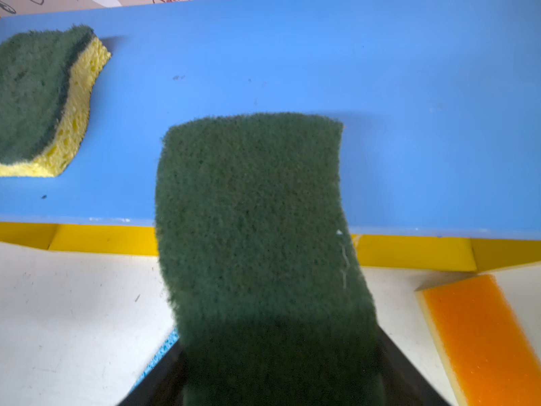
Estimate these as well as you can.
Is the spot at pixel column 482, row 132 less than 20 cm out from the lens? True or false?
true

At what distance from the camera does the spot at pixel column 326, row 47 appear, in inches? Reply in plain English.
The spot at pixel column 326, row 47 has a depth from the camera of 6.5 in.

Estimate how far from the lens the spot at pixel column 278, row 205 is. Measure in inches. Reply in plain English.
The distance from the camera to the spot at pixel column 278, row 205 is 3.0 in.

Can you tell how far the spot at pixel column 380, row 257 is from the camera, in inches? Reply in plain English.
The spot at pixel column 380, row 257 has a depth from the camera of 9.1 in.

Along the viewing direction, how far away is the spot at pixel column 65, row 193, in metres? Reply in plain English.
The distance between the lens and the spot at pixel column 65, row 193 is 0.155 m.

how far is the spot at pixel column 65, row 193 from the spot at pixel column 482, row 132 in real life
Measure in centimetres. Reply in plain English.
The estimated distance from the spot at pixel column 65, row 193 to the spot at pixel column 482, row 132 is 25.8 cm.

